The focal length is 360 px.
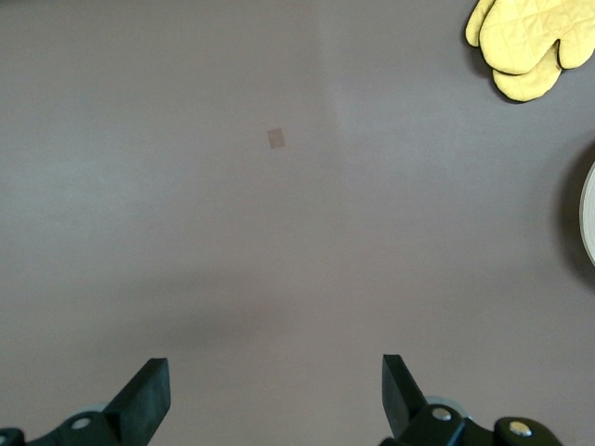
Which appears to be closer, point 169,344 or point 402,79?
point 402,79

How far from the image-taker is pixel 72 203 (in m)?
0.59

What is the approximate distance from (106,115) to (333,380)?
1.890 ft

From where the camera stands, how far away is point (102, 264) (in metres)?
0.60

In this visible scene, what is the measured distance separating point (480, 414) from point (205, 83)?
71.6 cm

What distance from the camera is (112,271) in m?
0.60

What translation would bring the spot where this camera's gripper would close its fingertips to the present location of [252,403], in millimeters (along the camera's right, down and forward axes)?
(-72, 241, 452)

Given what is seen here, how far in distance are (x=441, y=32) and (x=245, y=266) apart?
483 mm

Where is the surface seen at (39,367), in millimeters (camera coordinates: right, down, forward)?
(-452, 243, 618)

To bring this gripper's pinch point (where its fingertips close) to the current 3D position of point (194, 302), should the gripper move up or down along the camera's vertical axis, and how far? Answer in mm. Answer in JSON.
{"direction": "down", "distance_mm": 64}

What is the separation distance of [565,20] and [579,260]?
36.9cm

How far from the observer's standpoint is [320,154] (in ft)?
1.89

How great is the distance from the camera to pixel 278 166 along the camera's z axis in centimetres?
57.9

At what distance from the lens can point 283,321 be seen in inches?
23.69

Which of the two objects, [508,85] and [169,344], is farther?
[169,344]

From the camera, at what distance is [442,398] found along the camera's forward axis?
0.61 metres

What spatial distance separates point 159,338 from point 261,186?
0.31 meters

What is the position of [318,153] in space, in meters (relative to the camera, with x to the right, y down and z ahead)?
(0.029, -0.117, 0.577)

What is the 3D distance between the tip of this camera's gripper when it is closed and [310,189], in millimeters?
435

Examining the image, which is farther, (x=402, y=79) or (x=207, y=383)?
(x=207, y=383)

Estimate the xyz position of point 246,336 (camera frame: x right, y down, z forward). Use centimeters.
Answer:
(-9.0, 18.5, 60.5)

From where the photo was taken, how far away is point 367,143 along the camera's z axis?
1.883ft

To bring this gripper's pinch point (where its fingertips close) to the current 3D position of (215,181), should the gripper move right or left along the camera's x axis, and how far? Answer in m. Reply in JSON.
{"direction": "left", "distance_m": 0.128}

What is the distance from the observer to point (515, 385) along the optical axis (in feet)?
1.98

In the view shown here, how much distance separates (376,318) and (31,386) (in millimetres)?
608
